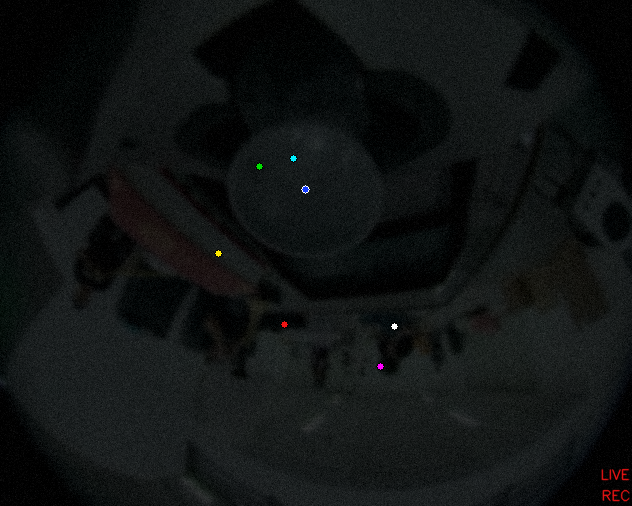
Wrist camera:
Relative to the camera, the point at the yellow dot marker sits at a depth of 19.1 cm.
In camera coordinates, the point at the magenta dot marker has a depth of 136.8 cm.
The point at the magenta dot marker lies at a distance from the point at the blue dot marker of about 199.1 cm.
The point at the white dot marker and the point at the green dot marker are 192.8 cm apart.
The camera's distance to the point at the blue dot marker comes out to 10.7 cm.
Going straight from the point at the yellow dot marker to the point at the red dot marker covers 111.5 cm.
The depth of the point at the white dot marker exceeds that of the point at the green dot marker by 140.9 cm.
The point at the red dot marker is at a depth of 113.5 cm.
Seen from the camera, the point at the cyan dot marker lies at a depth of 9.8 cm.
